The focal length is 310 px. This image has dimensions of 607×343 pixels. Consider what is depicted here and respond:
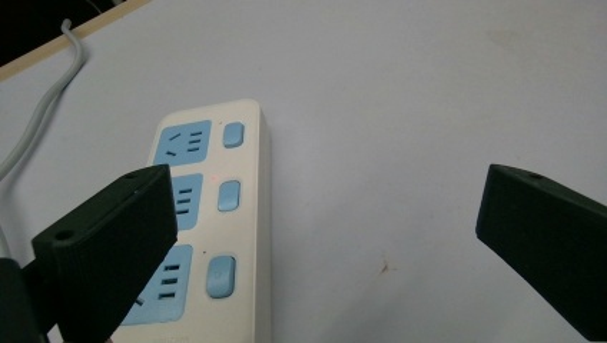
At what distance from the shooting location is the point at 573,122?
7.19 inches

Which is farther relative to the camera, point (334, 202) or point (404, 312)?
point (334, 202)

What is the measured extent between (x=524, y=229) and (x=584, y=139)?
147 millimetres

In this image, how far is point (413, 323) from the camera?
14.0 cm

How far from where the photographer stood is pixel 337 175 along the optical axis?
19.1 centimetres

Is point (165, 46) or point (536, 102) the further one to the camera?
point (165, 46)

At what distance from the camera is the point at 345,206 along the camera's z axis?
0.586 feet

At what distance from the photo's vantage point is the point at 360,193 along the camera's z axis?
18.1cm

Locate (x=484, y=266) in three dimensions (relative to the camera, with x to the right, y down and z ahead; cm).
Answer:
(8.7, 4.6, 14.8)

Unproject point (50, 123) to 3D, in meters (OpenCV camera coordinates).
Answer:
(-0.225, -0.043, 0.274)

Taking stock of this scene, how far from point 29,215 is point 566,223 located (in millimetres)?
295

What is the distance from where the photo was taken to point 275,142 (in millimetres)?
215

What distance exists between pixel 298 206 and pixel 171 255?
7.3cm

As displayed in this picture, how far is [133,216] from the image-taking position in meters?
0.07

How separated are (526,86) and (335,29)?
15.4 centimetres

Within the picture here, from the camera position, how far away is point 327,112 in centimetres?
22.1

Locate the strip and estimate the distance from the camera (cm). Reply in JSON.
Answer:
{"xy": [216, 215], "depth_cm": 15.6}
